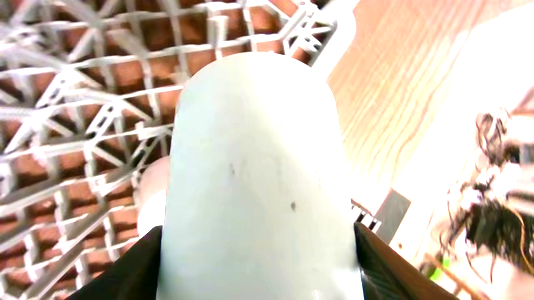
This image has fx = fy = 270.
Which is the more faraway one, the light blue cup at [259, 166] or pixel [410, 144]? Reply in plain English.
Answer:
Pixel [410, 144] sits farther back.
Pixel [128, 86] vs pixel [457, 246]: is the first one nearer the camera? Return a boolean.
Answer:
true
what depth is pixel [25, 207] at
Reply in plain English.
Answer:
I'd estimate 27.4 cm.
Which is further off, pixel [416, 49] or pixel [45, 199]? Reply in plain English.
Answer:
I think pixel [416, 49].
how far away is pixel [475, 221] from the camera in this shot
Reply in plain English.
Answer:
The camera is 139.5 cm from pixel [475, 221].
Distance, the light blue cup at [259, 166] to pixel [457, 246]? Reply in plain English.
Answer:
About 176.7 cm apart.
